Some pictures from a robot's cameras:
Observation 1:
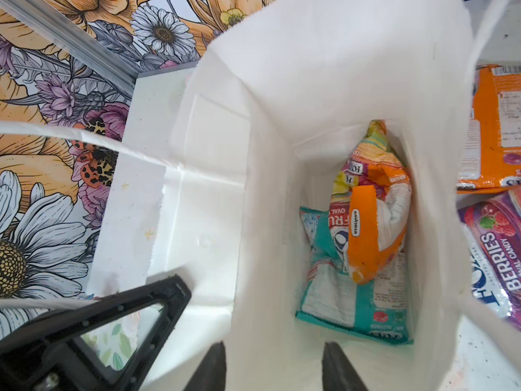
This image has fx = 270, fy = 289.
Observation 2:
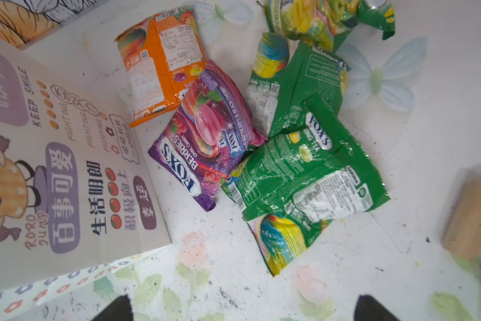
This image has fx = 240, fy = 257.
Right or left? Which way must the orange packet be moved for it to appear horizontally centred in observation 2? Right
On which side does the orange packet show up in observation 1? Right
